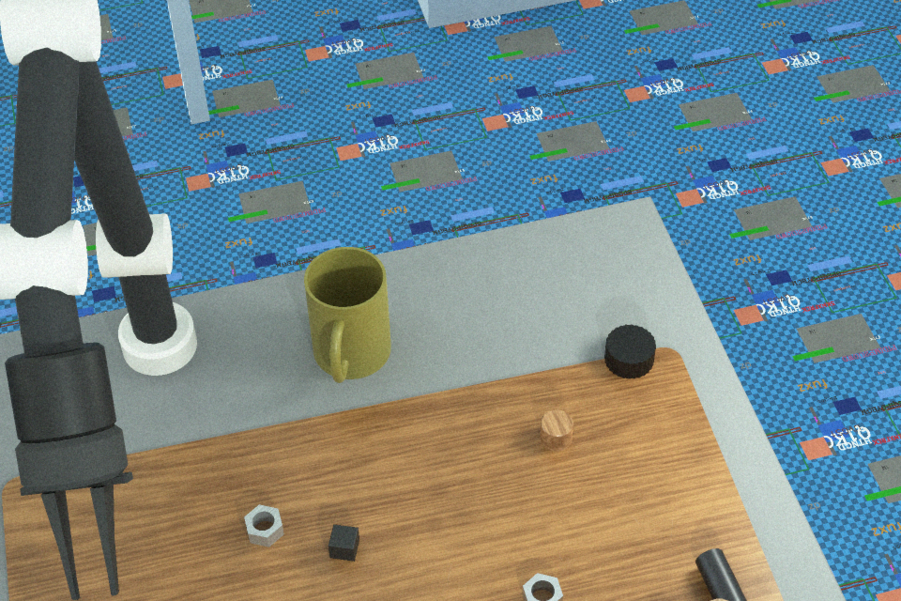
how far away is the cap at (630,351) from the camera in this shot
5.2 feet
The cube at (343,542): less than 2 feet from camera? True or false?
false
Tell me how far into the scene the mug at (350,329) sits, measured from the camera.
5.0 feet
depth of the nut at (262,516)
4.9 feet
